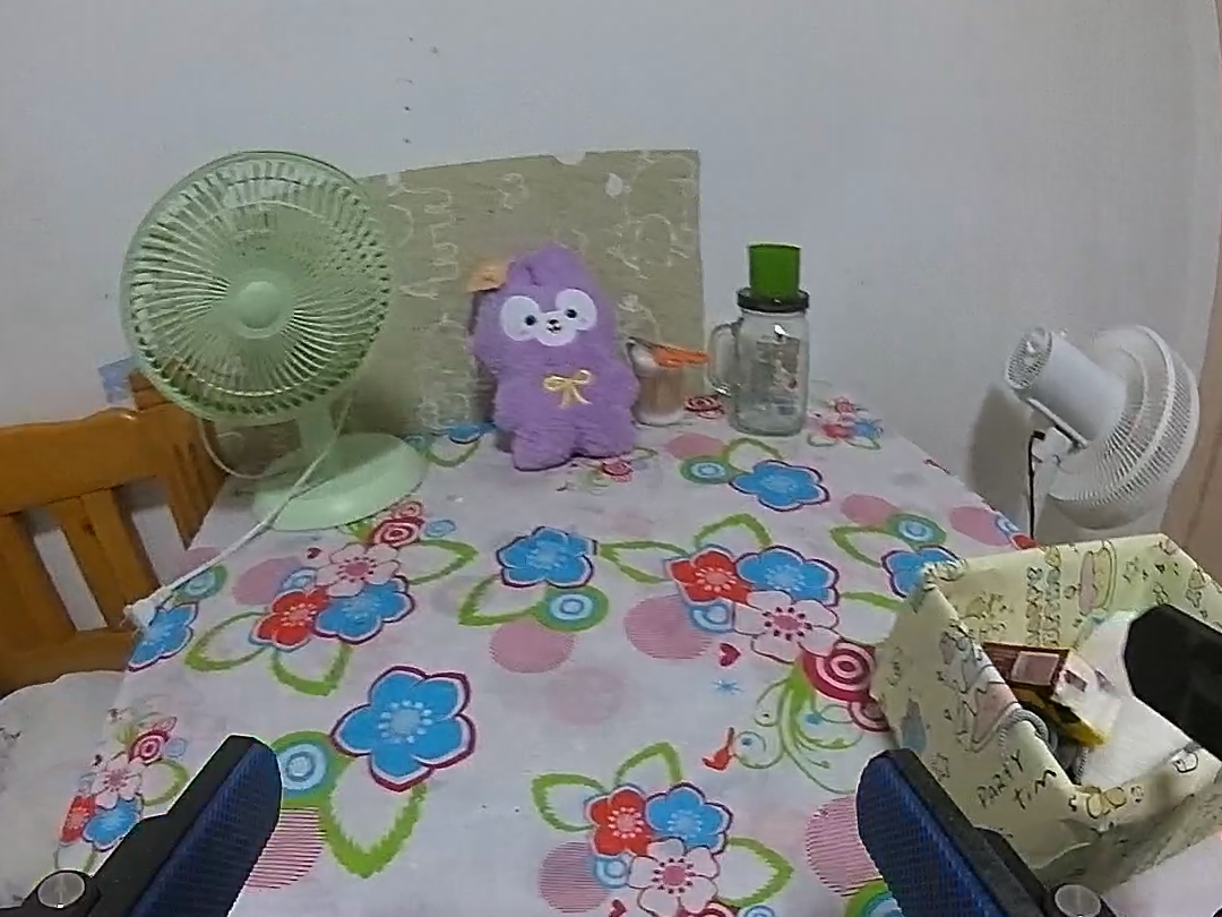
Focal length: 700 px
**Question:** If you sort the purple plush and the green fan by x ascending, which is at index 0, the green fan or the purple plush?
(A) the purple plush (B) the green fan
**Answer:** B

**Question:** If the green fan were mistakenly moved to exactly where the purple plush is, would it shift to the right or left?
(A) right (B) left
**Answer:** A

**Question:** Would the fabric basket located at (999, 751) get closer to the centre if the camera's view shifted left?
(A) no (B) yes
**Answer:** A

